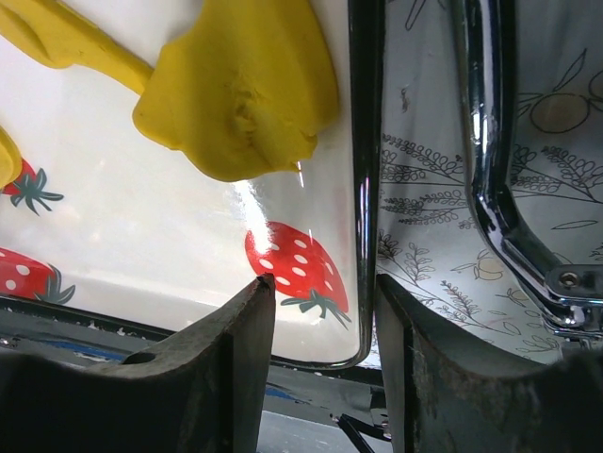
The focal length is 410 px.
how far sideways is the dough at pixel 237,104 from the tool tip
2.0 cm left
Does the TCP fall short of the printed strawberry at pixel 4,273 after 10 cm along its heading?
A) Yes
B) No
B
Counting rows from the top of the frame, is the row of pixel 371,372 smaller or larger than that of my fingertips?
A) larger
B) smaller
A
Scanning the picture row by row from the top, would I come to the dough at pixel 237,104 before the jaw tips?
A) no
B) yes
B
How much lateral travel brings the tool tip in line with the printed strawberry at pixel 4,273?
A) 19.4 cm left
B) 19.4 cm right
A
